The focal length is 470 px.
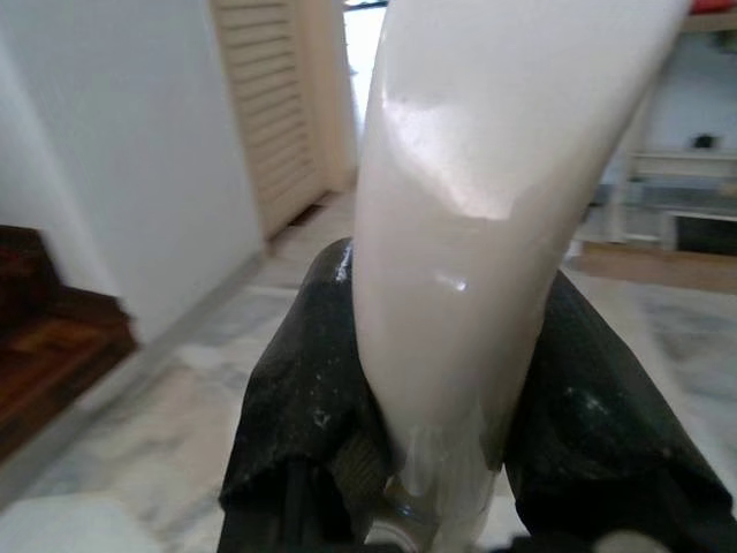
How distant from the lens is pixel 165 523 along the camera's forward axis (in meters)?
0.875

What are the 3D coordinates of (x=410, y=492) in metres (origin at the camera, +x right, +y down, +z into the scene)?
(0.006, 0.032, 0.066)

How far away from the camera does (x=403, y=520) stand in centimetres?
6.9

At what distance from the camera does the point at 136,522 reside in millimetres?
879

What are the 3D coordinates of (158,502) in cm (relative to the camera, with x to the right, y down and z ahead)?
(-41.1, 45.2, 90.5)

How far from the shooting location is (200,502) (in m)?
0.901

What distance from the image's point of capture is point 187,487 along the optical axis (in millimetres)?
924

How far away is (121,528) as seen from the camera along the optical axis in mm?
872

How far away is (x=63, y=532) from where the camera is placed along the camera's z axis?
2.855 feet

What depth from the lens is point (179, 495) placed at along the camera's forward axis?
0.913 m

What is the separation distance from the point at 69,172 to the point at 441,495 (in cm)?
112.0

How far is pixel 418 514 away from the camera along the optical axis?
69 millimetres

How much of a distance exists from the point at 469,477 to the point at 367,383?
22 mm

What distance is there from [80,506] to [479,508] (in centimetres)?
109.7

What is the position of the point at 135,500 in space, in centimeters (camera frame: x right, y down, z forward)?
(-45.9, 45.1, 91.1)
